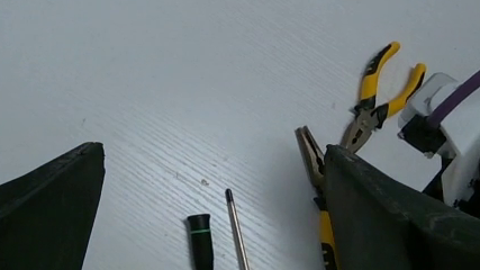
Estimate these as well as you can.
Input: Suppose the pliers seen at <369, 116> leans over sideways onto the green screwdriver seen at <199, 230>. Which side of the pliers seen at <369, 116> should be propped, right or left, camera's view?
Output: left
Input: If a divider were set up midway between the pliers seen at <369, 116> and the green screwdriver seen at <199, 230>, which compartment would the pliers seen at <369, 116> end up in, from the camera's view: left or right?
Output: right
